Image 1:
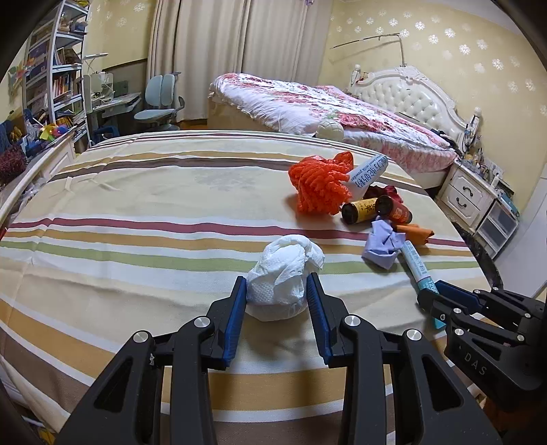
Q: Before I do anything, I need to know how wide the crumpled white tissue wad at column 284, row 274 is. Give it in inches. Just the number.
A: 1.2
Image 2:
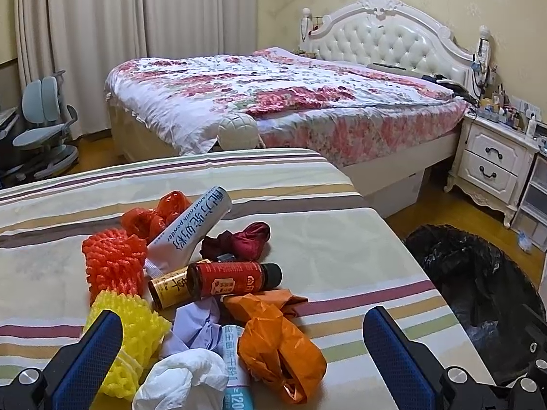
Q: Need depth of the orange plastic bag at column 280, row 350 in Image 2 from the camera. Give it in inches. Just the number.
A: 5.9
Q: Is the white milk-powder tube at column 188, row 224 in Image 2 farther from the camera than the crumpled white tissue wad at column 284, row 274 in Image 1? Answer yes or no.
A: Yes.
